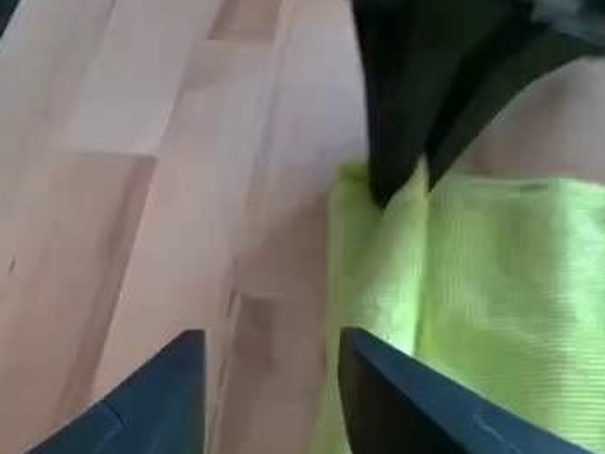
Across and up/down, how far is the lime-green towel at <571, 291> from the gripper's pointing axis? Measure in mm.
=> right by 105 / down by 21
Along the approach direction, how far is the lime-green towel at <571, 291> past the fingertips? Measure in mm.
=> 75
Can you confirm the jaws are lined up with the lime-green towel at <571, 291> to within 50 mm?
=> no
